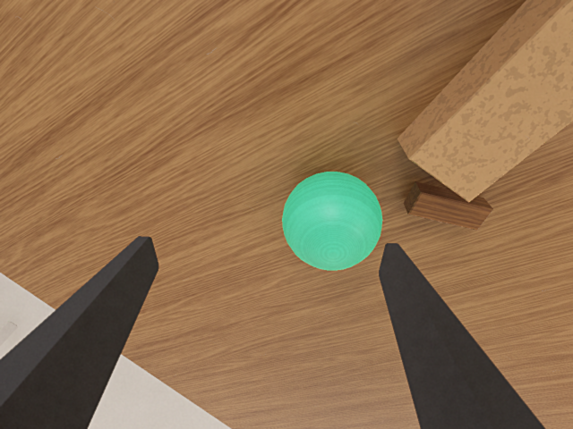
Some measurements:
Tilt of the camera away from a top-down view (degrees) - 36°
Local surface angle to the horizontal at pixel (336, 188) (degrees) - 74°
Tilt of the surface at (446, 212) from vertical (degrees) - 90°
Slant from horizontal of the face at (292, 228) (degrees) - 54°
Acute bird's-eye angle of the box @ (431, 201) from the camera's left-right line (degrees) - 12°
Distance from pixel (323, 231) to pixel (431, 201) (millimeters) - 89mm
